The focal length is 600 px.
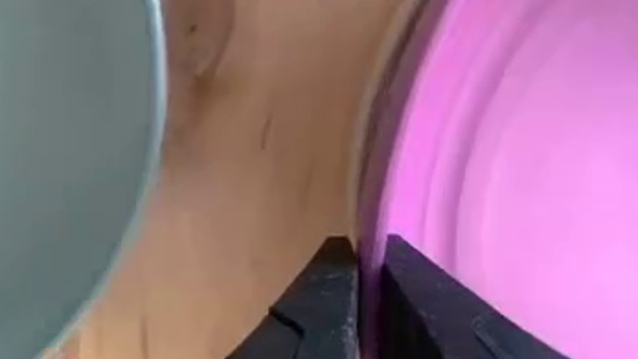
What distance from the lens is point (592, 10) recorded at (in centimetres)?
13.9

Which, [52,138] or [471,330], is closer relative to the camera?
[471,330]

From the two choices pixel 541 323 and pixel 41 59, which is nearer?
pixel 41 59

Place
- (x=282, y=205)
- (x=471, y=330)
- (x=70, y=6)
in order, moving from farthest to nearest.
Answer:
(x=282, y=205)
(x=70, y=6)
(x=471, y=330)

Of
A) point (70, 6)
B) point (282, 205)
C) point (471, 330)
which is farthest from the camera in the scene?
point (282, 205)

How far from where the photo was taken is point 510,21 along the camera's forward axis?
0.425 ft

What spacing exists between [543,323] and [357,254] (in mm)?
85

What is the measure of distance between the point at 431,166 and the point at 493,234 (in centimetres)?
2.9

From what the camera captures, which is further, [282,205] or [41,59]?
[282,205]

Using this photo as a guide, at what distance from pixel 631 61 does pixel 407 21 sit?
5.6 centimetres

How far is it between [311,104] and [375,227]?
59 mm

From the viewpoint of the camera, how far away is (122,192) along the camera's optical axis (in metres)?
0.135

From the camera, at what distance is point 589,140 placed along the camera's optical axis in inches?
5.95

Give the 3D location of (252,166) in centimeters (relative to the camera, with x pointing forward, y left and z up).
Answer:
(15.1, 1.7, 0.3)

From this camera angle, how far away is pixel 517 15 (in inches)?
5.13

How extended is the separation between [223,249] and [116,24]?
0.206ft

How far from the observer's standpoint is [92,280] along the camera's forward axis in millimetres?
133

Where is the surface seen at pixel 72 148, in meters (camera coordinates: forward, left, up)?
(0.138, 0.057, 0.007)

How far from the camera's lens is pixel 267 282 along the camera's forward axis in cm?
16.1

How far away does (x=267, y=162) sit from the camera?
0.151 m

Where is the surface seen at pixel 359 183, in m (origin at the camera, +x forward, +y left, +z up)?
(0.158, -0.011, -0.001)

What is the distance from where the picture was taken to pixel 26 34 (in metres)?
0.129
